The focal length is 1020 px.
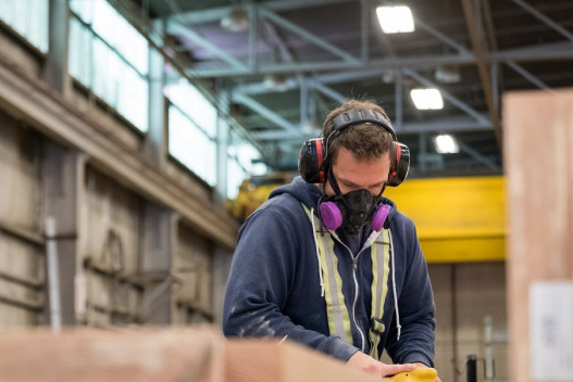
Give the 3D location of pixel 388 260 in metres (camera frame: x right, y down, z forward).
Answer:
(0.31, 0.21, 3.08)

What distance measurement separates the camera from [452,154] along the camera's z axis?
22.6 metres

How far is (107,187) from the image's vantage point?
1412 centimetres

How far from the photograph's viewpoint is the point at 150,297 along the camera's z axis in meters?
15.1

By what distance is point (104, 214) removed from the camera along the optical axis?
13935mm

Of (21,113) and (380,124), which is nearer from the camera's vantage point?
(380,124)

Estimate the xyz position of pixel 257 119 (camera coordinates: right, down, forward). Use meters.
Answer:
(-0.60, -1.45, 20.83)

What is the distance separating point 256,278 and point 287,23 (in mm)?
13033

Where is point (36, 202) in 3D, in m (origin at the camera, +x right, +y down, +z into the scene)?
(-2.96, 0.13, 12.05)

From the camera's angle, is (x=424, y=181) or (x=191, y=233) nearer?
(x=424, y=181)

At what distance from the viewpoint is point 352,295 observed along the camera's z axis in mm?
2951

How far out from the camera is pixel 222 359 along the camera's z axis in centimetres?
99

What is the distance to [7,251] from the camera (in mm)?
11102

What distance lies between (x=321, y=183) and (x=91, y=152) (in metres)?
9.80

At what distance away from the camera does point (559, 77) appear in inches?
688

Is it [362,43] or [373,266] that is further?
[362,43]

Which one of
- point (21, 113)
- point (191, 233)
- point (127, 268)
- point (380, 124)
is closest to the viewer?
point (380, 124)

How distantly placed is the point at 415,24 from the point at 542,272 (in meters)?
14.6

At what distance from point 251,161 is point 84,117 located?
798 cm

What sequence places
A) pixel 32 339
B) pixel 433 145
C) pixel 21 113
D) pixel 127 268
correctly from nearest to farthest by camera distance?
pixel 32 339 → pixel 21 113 → pixel 127 268 → pixel 433 145

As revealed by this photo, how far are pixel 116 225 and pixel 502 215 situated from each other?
5.52 m

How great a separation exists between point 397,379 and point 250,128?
18153mm

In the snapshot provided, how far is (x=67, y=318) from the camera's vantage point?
463 inches
